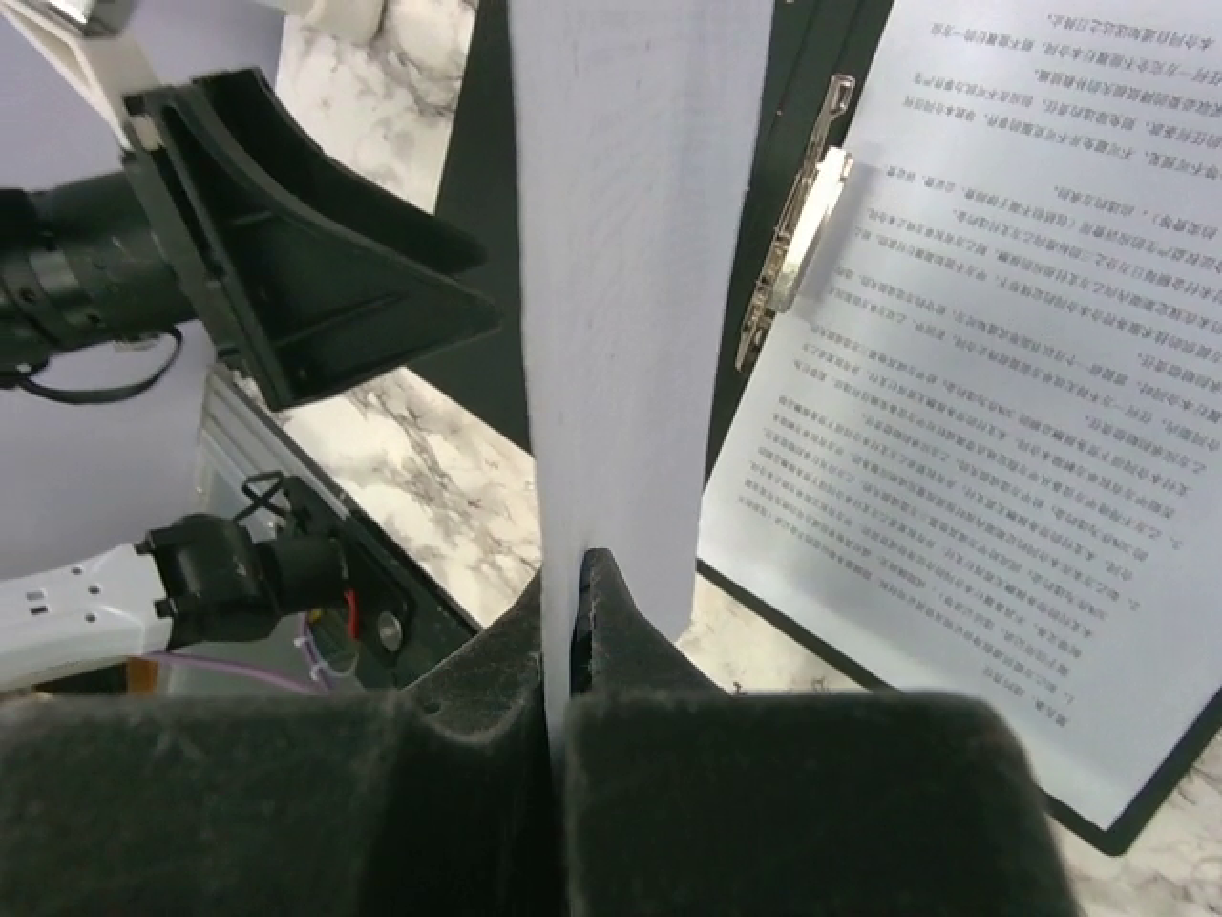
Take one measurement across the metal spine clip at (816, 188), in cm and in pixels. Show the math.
Physical span ≈ 12.9 cm
Opposite edges: (750, 371), (854, 86)
Span in the image = √((854 - 750)² + (371 - 86)²) = 303 px
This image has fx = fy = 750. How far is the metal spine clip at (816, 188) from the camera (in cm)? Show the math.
Depth = focal length · physical span / span in the image = 750 · 12.9 / 303 = 31.9 cm
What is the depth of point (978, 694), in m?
0.305
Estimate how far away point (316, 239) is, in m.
0.243
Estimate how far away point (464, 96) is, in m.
0.476
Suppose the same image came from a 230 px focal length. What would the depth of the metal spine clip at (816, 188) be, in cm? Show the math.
Depth = focal length · physical span / span in the image = 230 · 12.9 / 303 = 9.8 cm
